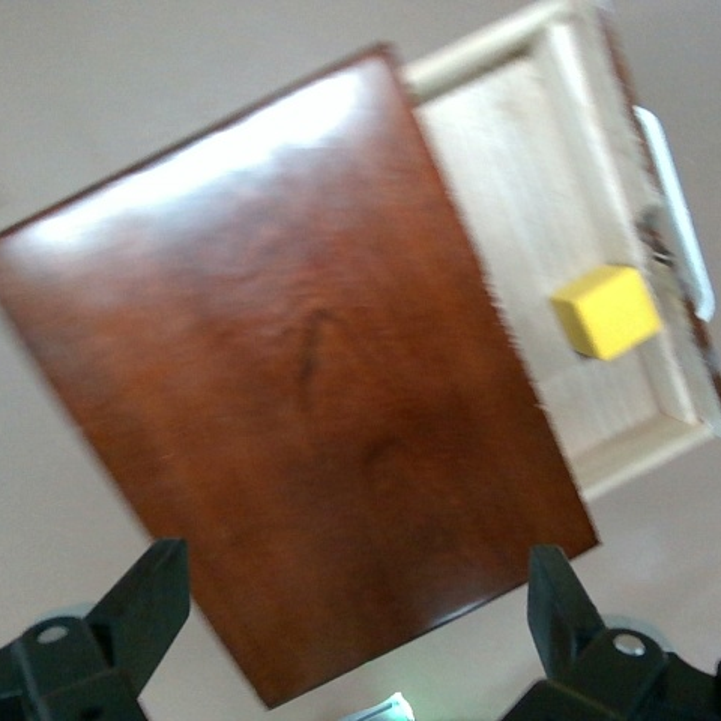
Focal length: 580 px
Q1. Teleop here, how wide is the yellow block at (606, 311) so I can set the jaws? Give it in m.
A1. 0.06

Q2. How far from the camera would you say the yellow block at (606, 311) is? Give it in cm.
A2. 41

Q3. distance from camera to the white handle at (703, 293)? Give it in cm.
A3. 39

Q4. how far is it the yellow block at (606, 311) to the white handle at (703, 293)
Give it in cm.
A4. 6

